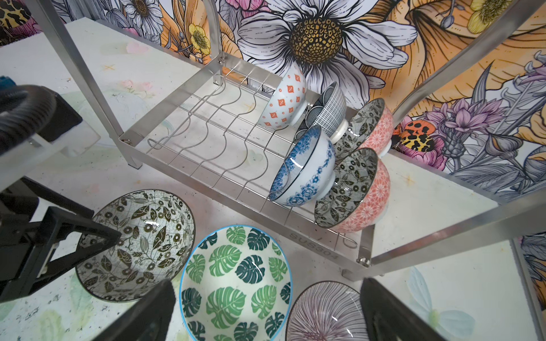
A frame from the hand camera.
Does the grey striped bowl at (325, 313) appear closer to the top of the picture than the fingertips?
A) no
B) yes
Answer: A)
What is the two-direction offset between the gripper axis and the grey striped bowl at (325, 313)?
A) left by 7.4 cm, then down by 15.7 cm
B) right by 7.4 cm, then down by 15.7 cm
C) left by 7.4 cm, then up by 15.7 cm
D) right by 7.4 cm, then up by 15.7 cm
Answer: B)
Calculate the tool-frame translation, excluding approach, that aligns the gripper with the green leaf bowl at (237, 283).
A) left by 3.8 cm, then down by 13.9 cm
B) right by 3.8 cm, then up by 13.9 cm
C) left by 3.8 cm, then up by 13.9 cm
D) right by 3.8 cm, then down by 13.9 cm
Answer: A)
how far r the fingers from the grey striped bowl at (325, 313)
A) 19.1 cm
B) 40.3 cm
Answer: A)
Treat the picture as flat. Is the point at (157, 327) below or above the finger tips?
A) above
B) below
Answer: B)
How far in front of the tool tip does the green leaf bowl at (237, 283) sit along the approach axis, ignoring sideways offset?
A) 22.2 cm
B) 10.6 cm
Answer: B)
